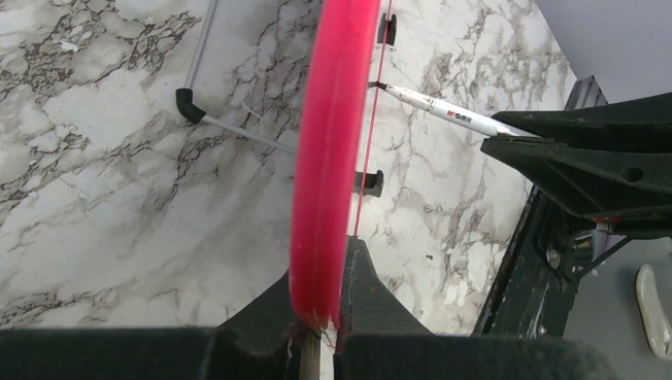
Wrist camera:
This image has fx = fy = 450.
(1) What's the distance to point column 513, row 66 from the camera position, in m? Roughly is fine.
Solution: 0.61 meters.
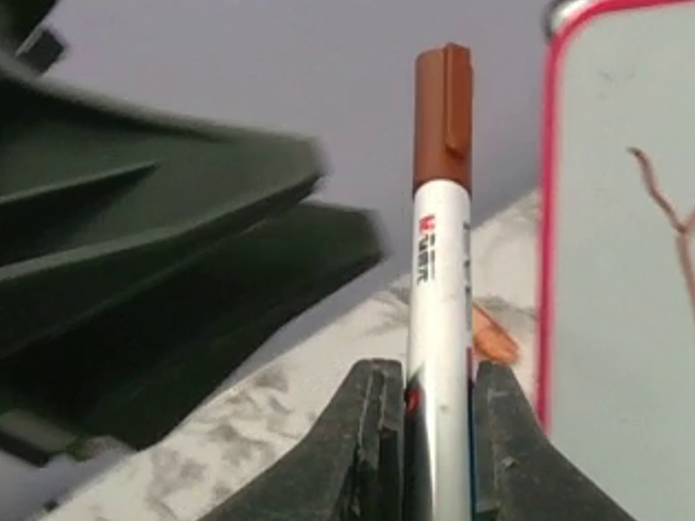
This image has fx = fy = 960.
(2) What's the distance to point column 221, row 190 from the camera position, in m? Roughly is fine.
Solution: 0.18 meters.
